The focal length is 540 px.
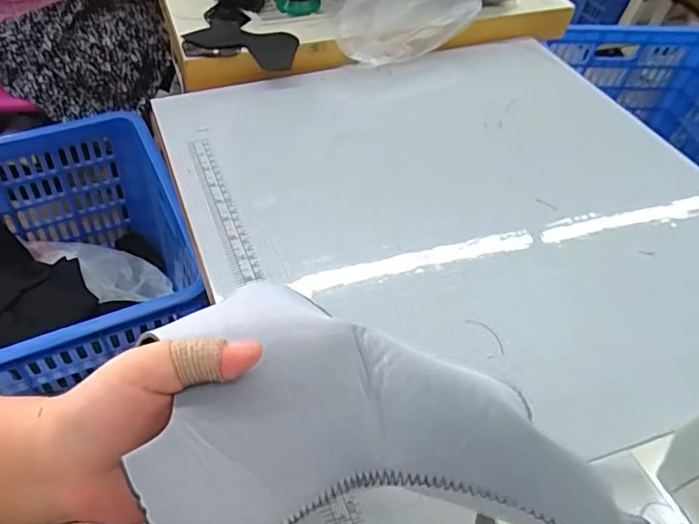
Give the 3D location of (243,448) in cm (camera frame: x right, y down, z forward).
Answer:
(-4.7, 7.9, 22.9)

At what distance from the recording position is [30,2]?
2.993ft

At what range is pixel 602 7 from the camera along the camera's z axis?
2454 millimetres

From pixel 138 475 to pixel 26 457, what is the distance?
8.2 cm

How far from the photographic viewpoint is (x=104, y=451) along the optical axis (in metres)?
0.220

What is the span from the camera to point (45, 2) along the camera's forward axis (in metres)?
0.929

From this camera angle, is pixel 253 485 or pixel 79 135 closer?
pixel 253 485

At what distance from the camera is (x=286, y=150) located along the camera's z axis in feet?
2.546

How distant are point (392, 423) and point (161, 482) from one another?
0.107 meters

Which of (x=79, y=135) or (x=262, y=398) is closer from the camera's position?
(x=262, y=398)

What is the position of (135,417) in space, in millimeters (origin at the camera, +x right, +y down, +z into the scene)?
(-93, 67, 223)

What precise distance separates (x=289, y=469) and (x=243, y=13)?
649mm

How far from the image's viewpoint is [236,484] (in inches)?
8.55

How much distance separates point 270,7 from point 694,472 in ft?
2.298

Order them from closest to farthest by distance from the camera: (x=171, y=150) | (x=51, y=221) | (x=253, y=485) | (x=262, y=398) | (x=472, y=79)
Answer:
(x=253, y=485) < (x=262, y=398) < (x=171, y=150) < (x=472, y=79) < (x=51, y=221)

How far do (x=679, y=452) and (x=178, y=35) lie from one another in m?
0.635

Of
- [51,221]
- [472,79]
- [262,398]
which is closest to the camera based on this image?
[262,398]

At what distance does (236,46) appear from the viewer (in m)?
0.659

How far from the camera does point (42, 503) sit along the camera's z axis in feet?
0.758

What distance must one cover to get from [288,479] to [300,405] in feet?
0.109

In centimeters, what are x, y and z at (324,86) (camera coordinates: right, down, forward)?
(-3.6, -23.1, 71.0)

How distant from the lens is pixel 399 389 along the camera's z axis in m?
0.263
